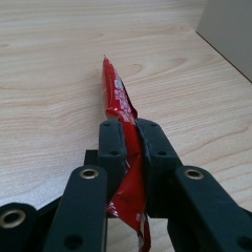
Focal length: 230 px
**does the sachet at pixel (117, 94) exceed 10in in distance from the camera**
No.

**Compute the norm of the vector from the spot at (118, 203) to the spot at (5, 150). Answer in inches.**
4in.

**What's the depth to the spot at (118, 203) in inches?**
3in.

